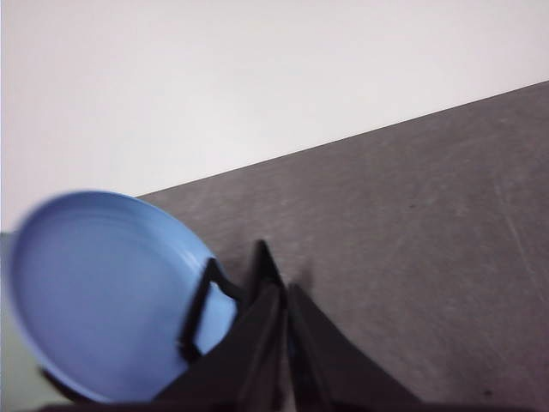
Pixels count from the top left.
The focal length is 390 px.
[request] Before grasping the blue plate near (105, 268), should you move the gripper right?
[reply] no
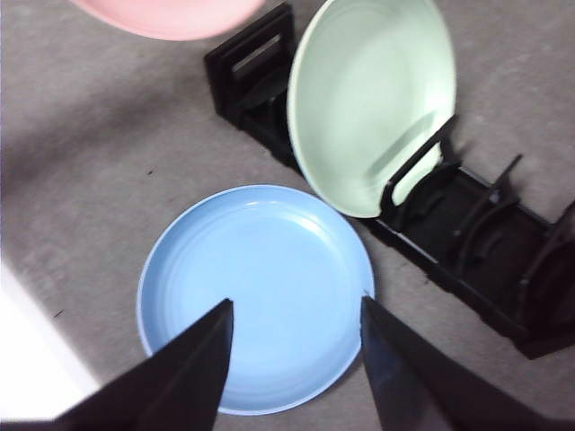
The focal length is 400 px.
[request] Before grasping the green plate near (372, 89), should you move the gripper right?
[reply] yes
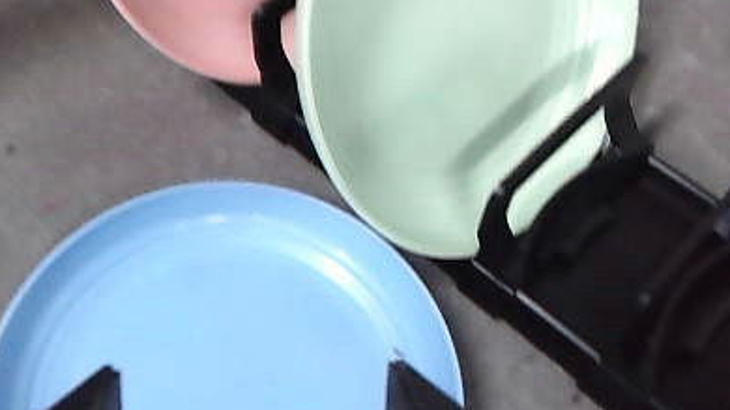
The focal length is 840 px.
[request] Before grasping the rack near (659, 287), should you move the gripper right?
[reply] yes
